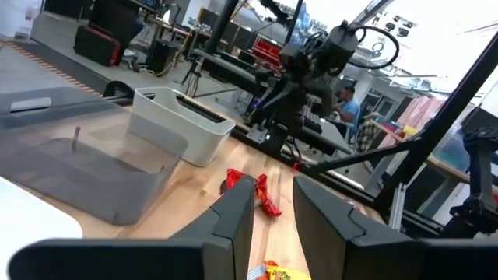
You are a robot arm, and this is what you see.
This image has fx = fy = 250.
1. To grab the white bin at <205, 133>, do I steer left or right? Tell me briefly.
For the white bin at <205, 133>, it's left.
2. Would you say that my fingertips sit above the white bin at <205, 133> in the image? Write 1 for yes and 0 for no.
0.
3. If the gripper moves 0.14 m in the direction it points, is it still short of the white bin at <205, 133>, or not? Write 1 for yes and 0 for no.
1
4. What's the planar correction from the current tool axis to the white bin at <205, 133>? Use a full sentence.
The gripper should go 0.096 m to the left and 0.086 m down.
